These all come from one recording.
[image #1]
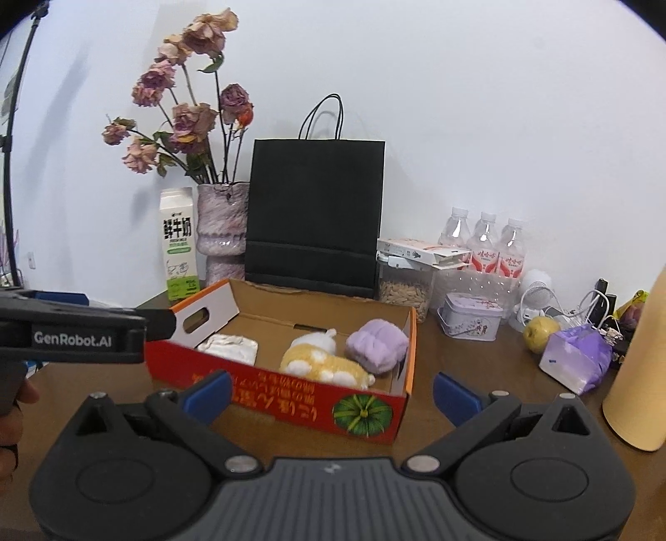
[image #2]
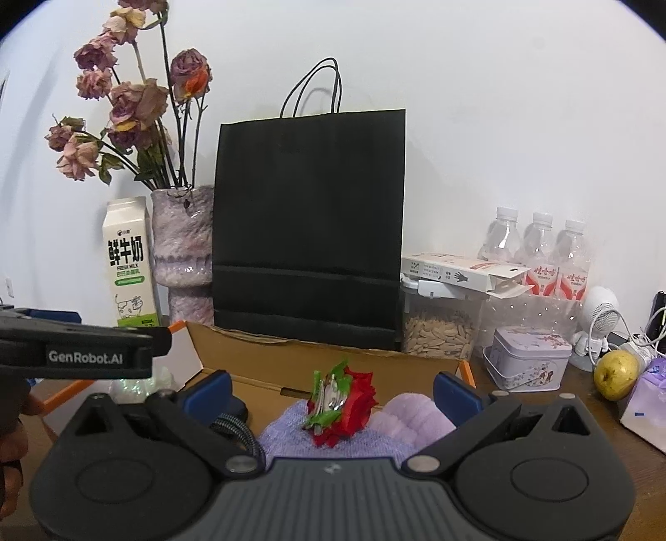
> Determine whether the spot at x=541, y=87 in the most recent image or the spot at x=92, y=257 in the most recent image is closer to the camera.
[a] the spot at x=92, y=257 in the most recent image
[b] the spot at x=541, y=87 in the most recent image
b
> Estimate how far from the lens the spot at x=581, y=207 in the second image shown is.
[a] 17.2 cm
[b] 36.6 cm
b
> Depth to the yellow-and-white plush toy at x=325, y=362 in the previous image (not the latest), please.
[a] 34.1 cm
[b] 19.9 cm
a
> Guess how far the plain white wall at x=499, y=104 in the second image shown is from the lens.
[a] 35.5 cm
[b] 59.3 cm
a
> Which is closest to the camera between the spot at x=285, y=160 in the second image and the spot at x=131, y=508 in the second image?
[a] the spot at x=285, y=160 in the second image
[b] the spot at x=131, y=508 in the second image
b
